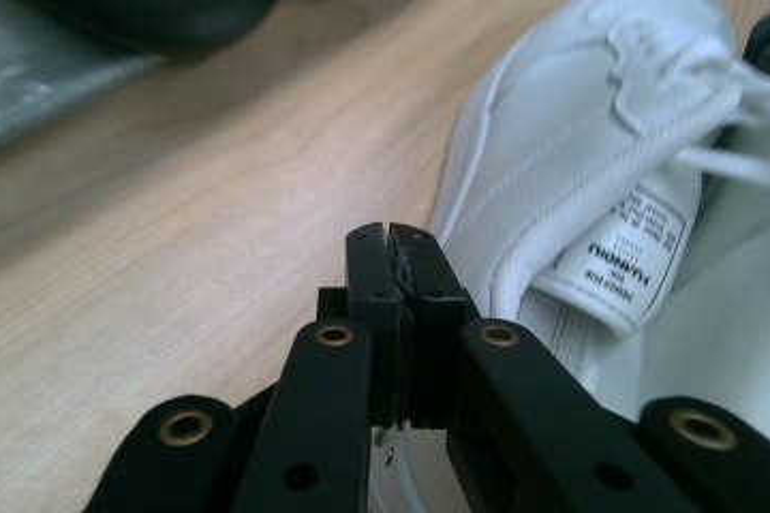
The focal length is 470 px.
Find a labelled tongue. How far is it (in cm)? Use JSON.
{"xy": [608, 274], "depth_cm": 13.0}
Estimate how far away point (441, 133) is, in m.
0.22
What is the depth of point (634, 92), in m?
0.15
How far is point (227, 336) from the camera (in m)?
0.16
